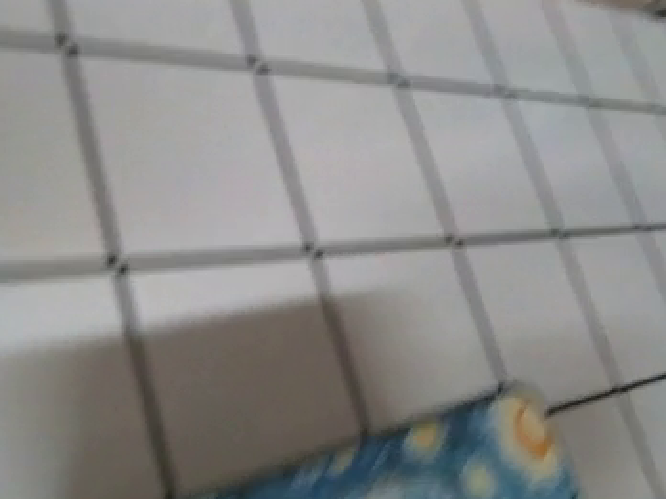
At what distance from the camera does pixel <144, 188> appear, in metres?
0.310 m
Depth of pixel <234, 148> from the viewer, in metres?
0.349 m
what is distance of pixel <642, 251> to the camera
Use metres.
0.545 m
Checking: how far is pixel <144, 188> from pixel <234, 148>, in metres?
0.056 m
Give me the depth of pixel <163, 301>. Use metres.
0.295 m
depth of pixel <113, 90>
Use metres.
0.320 m
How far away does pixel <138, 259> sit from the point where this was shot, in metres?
0.295 m
